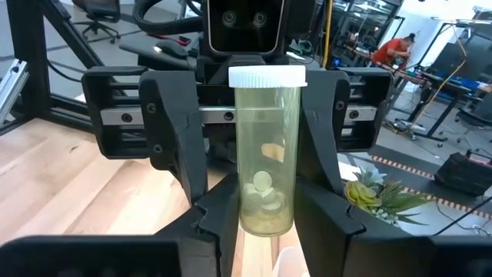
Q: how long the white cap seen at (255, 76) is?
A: about 2.5 cm
